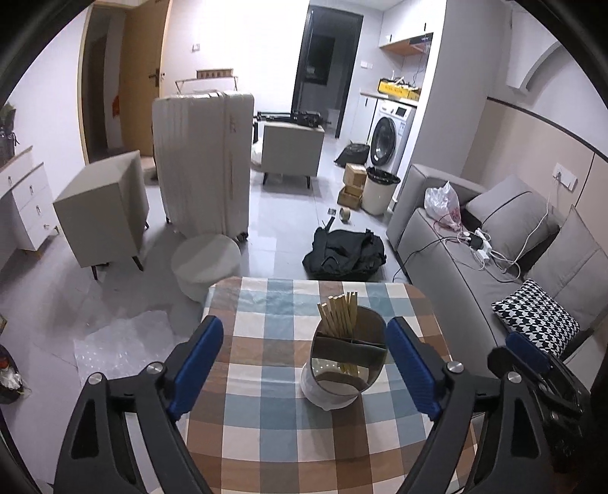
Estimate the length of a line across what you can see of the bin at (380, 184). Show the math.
Real size ≈ 20.0 cm
Opposite edges: (364, 186), (391, 198)
Size in pixels = √((391 − 364)² + (198 − 186)²) = 30 px
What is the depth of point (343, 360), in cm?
32.8
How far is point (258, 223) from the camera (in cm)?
134.9
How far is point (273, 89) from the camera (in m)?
2.086
